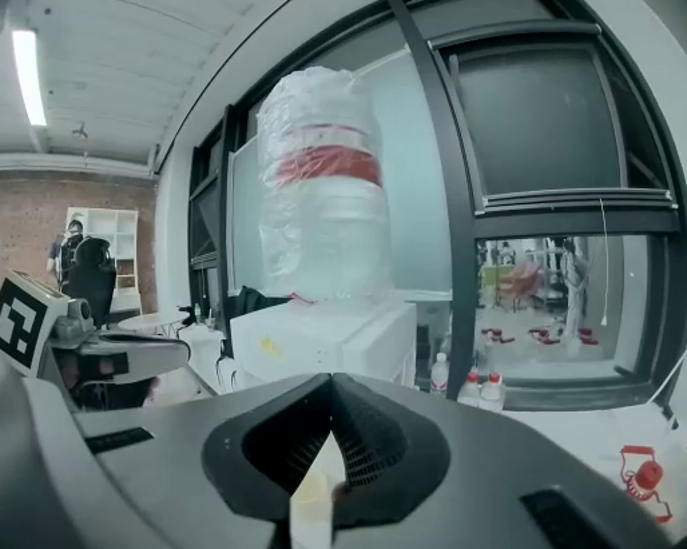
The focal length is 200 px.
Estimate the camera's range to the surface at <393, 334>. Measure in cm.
approximately 30.3 cm
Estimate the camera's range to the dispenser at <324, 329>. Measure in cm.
approximately 26.6 cm
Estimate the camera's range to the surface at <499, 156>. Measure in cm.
approximately 58.8 cm
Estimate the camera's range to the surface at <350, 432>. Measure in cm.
approximately 8.3 cm
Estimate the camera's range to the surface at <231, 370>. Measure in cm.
approximately 101.6 cm
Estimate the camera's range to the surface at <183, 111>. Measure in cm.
approximately 150.5 cm
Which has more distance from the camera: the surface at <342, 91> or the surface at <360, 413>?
the surface at <342, 91>
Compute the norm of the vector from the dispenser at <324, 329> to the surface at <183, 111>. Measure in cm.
approximately 288.2 cm
